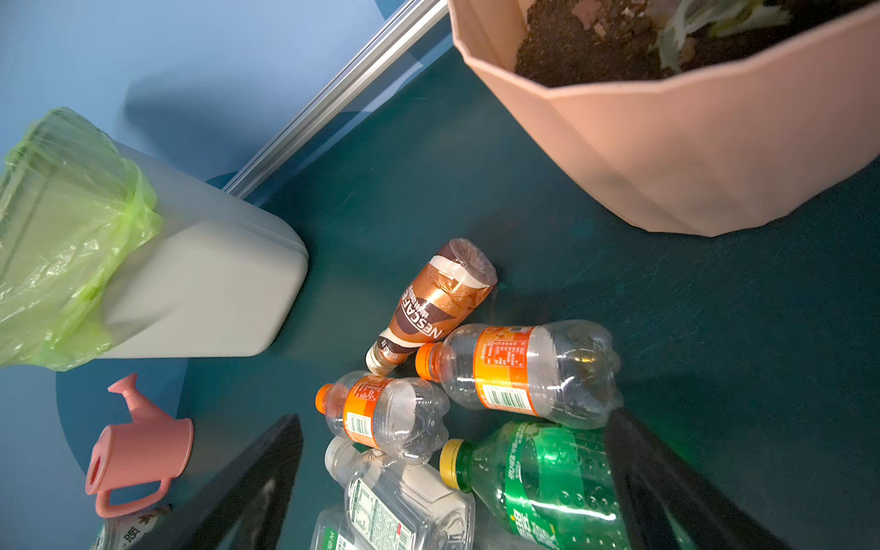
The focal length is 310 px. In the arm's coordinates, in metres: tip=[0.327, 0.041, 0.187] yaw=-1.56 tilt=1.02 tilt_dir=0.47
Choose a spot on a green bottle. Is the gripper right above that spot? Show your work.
Green bottle: at (537, 480)
Where the gripper would land: (557, 412)
Gap right in the picture ≈ -0.015 m
Gap up in the picture ≈ -0.034 m
Picture right, in the arm's axes = (cos(yaw), sin(yaw)) = (cos(-1.56), sin(-1.56)) = (0.011, -1.000)
Picture up, in the arm's axes = (-sin(yaw), cos(yaw)) = (1.000, 0.011)
Move = gap right · picture right + gap up · picture up = -0.015 · (0.011, -1.000) + (-0.034) · (1.000, 0.011) = (-0.034, 0.015) m
Goal = tip + move = (0.327, 0.041) + (-0.034, 0.015) = (0.293, 0.056) m
Length of the move = √((-0.034)² + 0.015²) = 0.037 m
Lined up (within 0.02 m)? 0.037 ≥ 0.02, so no
